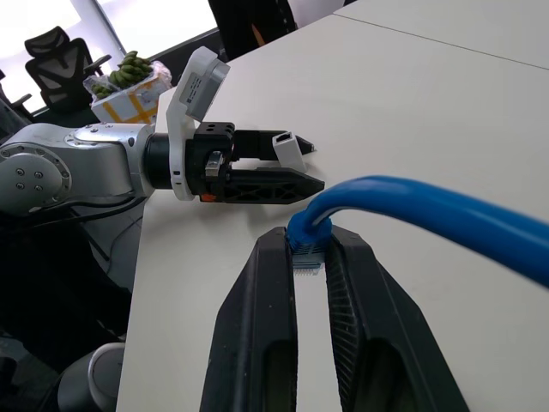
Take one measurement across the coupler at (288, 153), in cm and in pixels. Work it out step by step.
Real size ≈ 2.0 cm
Endpoints: (277, 158), (300, 150)
Apparent size = sqrt((300 - 277)^2 + (158 - 150)^2) = 24 px
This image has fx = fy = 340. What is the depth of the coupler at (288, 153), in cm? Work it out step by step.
Distance from the camera = focal length * real size / apparent size = 340 * 2.0 / 24 = 28.3 cm
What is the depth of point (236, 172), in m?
0.256
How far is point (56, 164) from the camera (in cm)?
25.7
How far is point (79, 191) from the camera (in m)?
0.271
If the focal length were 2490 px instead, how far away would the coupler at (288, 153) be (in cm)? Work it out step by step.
Distance from the camera = focal length * real size / apparent size = 2490 * 2.0 / 24 = 207.5 cm
